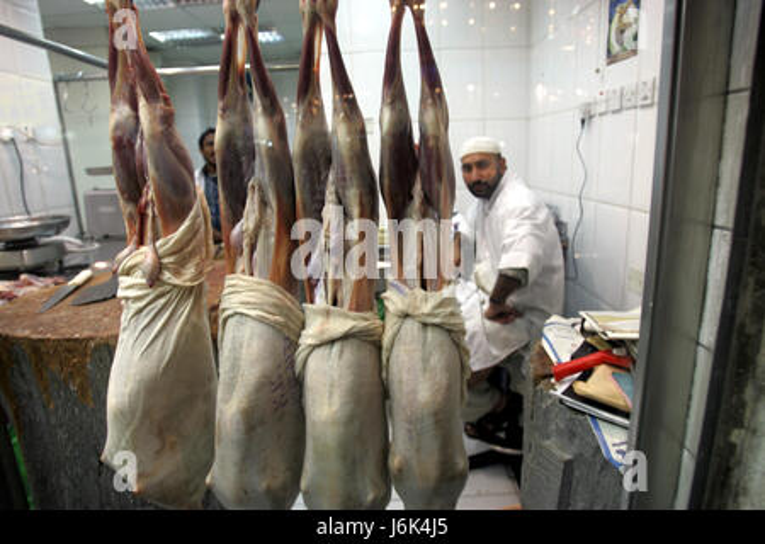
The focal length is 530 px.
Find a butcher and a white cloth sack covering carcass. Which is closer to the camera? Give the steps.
Butcher: at (504, 289), depth ≈ 203.4 cm
White cloth sack covering carcass: at (164, 369), depth ≈ 106.2 cm
Comparison: 106.2 < 203.4
Answer: white cloth sack covering carcass
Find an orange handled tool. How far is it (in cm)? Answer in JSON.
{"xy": [592, 362], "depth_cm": 153.3}
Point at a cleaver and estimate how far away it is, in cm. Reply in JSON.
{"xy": [99, 293], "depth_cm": 174.5}
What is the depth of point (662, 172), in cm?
108.3
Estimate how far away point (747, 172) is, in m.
1.078
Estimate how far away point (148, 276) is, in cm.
104.6
